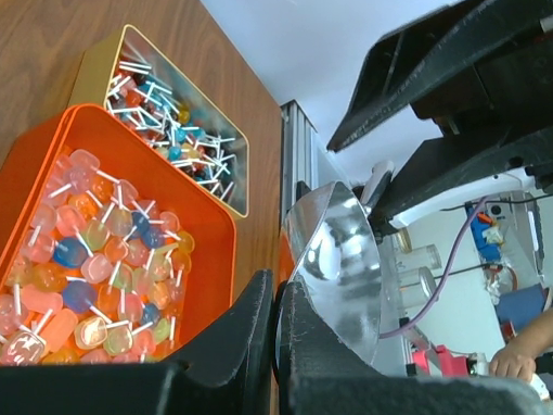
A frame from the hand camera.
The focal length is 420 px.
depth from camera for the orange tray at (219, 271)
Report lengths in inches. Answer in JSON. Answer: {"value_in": 15.6}
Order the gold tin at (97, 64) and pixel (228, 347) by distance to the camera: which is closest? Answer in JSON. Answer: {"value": "pixel (228, 347)"}
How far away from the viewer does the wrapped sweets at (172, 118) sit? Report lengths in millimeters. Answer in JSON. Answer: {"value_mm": 457}
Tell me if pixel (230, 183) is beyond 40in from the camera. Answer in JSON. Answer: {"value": false}
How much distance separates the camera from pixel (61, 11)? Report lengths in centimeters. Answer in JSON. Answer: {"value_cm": 38.6}
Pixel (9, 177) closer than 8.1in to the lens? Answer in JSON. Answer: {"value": false}
